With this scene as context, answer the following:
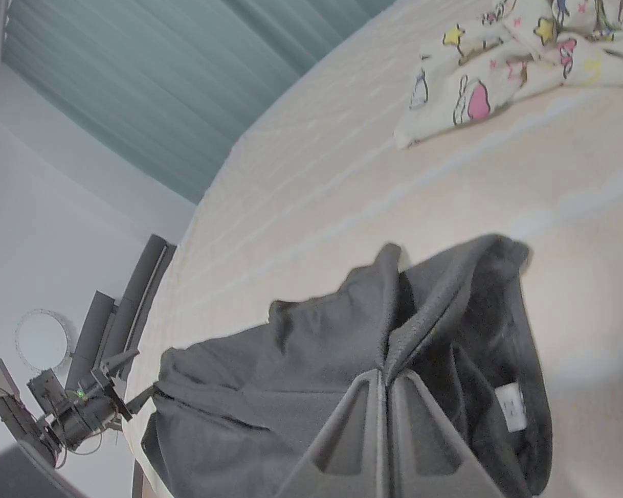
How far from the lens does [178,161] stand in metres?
2.144

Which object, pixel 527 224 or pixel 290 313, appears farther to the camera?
pixel 290 313

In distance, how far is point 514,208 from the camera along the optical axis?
119 mm

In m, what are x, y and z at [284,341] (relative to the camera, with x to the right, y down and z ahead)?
(-0.023, 0.074, 0.213)

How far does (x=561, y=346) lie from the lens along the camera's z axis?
3.06 inches

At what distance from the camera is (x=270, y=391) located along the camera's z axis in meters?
0.204

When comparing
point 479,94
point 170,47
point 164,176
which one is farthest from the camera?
point 164,176

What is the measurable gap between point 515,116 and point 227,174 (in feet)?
3.385

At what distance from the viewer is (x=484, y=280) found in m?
0.106

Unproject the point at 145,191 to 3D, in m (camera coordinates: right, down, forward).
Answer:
(-1.523, -0.483, 2.260)

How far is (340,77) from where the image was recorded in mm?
546

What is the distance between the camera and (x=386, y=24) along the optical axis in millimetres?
577

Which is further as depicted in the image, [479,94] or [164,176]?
[164,176]

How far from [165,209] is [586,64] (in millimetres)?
2752

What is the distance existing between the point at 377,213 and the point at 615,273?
17.1 centimetres

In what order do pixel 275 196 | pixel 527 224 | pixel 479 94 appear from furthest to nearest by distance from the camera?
pixel 275 196 > pixel 479 94 > pixel 527 224

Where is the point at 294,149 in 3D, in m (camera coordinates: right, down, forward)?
(-0.038, -0.189, 0.496)

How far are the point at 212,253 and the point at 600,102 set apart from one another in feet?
2.127

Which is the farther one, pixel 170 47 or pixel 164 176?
pixel 164 176

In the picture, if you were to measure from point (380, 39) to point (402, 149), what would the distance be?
507 millimetres

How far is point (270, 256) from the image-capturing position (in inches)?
13.41

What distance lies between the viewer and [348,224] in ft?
0.791

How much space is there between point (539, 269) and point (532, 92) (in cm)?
14.1
